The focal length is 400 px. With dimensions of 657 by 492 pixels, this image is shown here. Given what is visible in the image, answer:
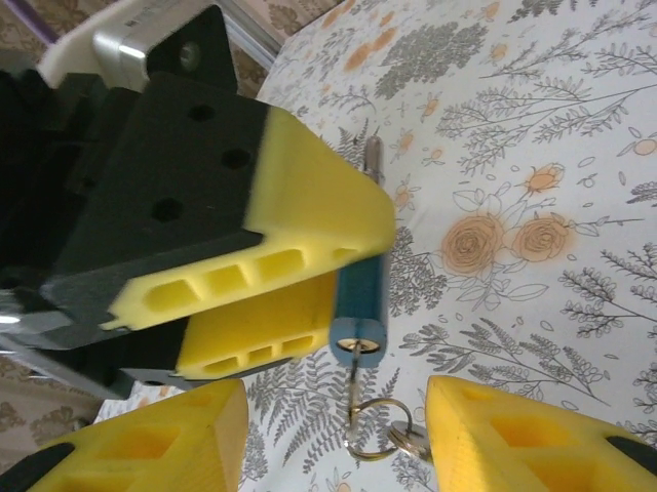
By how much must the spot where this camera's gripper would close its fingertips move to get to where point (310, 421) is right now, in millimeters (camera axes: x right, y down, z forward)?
(-16, 85, 181)

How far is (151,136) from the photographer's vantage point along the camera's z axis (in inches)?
3.33

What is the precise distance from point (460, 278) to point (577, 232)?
0.066 meters

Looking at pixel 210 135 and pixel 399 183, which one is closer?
pixel 210 135

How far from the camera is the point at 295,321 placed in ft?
0.397

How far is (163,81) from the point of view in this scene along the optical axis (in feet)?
0.311

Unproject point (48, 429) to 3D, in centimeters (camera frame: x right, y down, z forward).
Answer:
(-42.9, 28.0, 60.1)

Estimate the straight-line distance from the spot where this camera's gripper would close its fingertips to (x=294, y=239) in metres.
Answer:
0.040

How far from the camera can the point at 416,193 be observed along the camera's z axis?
0.300 meters

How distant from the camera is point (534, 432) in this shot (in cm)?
7.2

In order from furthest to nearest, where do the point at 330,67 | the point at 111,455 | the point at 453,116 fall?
the point at 330,67
the point at 453,116
the point at 111,455

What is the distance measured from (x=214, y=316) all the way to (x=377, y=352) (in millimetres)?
50

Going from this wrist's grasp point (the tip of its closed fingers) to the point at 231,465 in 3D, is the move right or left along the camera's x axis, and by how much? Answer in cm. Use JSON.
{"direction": "left", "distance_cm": 2.2}

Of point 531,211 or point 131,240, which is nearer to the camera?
point 131,240

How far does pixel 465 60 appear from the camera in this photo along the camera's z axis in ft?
1.079

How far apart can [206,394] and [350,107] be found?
0.401 m

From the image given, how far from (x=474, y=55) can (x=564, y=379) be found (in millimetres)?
260

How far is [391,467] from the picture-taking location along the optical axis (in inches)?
8.53

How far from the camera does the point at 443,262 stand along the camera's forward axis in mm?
254

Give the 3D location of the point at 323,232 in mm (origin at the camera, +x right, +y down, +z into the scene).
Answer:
(-2, -3, 82)

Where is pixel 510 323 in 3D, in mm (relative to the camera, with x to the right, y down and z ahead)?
(92, 40, 206)

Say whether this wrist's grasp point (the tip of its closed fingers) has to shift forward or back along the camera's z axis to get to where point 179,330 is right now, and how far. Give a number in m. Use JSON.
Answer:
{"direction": "forward", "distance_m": 0.024}

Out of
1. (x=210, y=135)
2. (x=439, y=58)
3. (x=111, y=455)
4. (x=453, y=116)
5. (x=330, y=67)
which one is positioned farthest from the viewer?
(x=330, y=67)

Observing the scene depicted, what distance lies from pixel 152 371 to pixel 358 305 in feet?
0.219

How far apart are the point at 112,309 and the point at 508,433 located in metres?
0.078

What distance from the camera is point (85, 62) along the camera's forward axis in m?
0.126

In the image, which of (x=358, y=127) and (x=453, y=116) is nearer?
(x=453, y=116)
